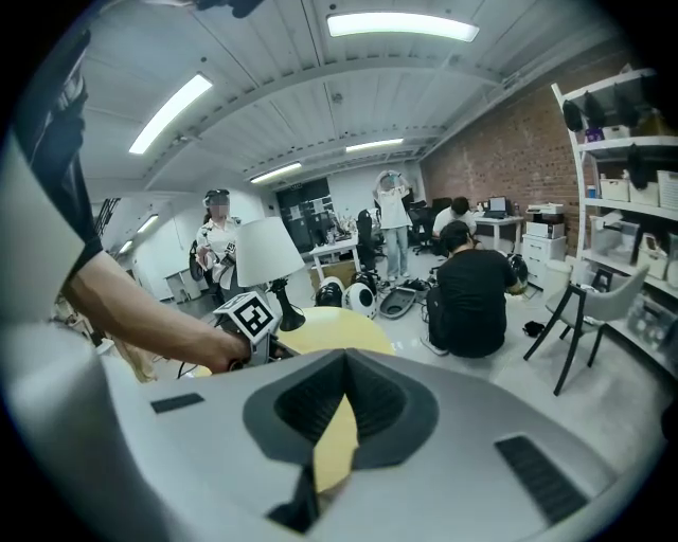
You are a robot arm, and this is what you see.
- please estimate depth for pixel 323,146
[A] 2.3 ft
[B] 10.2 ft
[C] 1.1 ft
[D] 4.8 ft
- [B] 10.2 ft
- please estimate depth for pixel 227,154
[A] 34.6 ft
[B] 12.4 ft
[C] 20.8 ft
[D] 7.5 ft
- [D] 7.5 ft
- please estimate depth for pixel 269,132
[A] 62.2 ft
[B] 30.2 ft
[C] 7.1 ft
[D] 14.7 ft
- [C] 7.1 ft
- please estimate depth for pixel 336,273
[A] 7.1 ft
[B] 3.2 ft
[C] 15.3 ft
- [A] 7.1 ft
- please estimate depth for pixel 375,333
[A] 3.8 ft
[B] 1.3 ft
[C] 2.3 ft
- [B] 1.3 ft
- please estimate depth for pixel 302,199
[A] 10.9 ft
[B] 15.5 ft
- [B] 15.5 ft
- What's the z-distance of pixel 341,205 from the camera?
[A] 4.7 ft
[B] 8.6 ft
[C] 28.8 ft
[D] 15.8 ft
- [D] 15.8 ft
